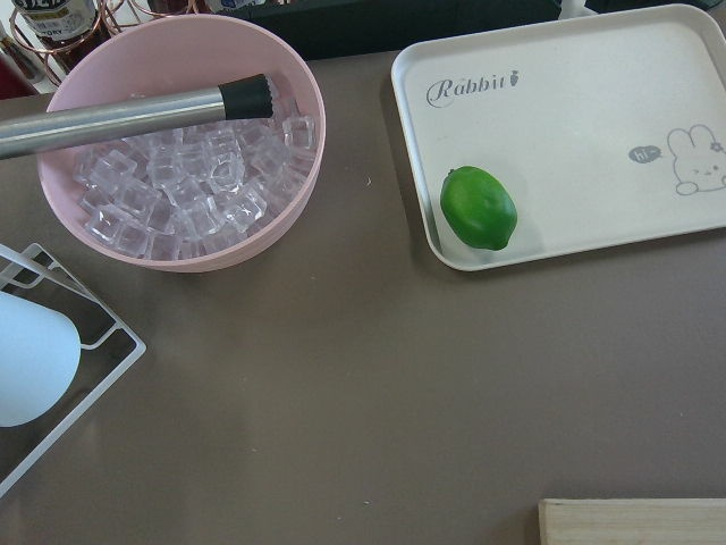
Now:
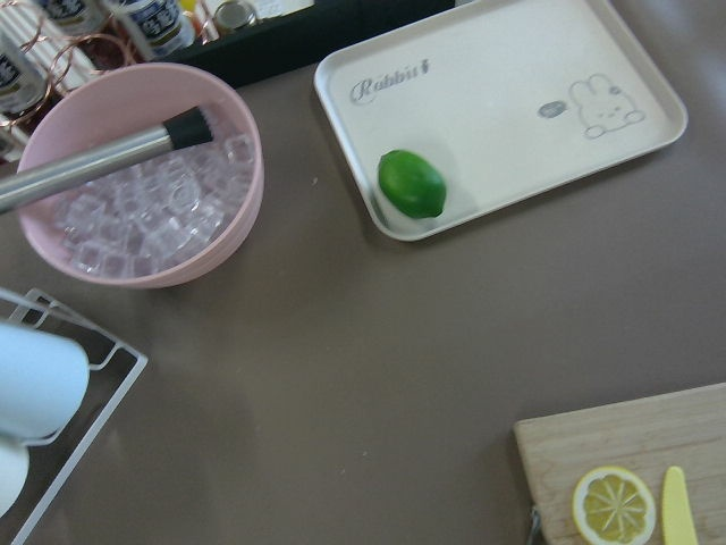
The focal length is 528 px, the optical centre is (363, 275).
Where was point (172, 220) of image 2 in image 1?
[209, 200]
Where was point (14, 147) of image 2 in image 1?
[45, 77]
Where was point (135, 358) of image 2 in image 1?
[134, 343]
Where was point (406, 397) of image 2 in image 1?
[427, 444]
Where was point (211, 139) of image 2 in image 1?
[270, 115]
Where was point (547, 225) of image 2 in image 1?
[616, 283]
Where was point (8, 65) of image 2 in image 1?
out of view
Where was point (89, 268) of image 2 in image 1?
[103, 236]
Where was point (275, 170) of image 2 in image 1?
[327, 161]
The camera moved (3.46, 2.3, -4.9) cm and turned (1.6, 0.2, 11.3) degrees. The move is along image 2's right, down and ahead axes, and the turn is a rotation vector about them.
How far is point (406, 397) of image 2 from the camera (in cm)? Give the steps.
In image 1: (427, 444)
Lens distortion: small
Corrected for the turn = (427, 444) rotated by (-1.6, -0.2, -11.3) degrees = (459, 444)
Disparity in x = 459 − 406 = 53 px
Pixels from centre = 459 − 363 = 96 px
Depth = (focal length × move right − pixels from centre × move ahead) / disparity = (528 × 3.46 − 96 × (-4.9)) / 53 = (1826.88 − (-470.4)) / 53 = 2297.28 / 53 = 43.3 cm
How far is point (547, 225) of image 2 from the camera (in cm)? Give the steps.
In image 1: (616, 283)
Lens distortion: small
Corrected for the turn = (616, 283) rotated by (-1.6, -0.2, -11.3) degrees = (612, 248)
Disparity in x = 612 − 547 = 65 px
Pixels from centre = 612 − 363 = 249 px
Depth = (focal length × move right − pixels from centre × move ahead) / disparity = (528 × 3.46 − 249 × (-4.9)) / 65 = (1826.88 − (-1220.1)) / 65 = 3046.98 / 65 = 46.9 cm
